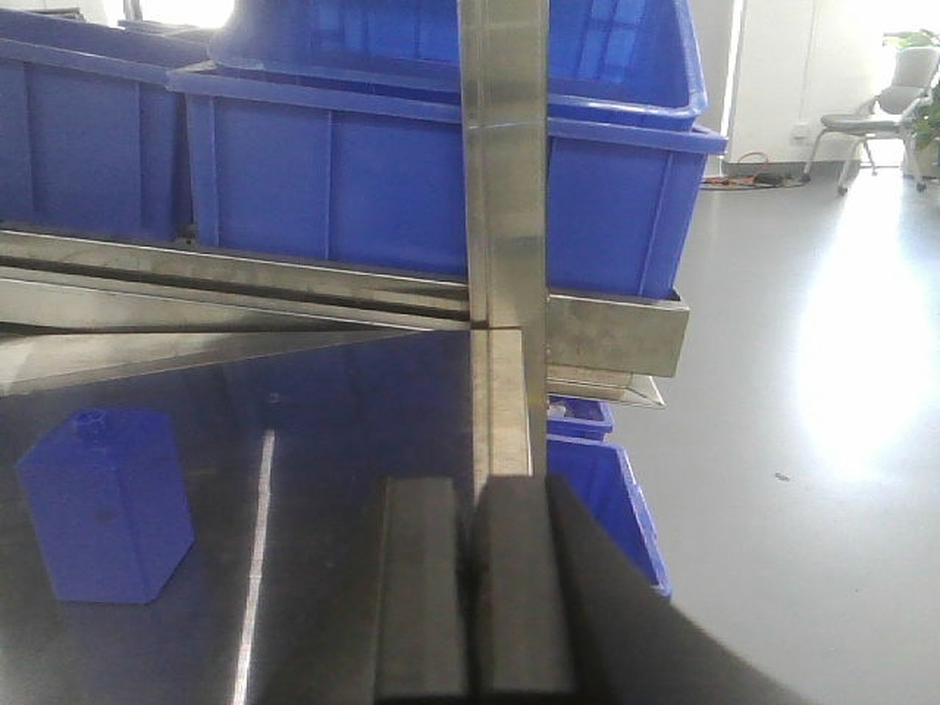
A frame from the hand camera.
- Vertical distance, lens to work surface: 0.223 m
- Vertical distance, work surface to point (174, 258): 0.052 m
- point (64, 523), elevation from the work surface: 0.040 m
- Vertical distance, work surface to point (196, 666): 0.000 m
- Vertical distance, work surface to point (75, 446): 0.073 m
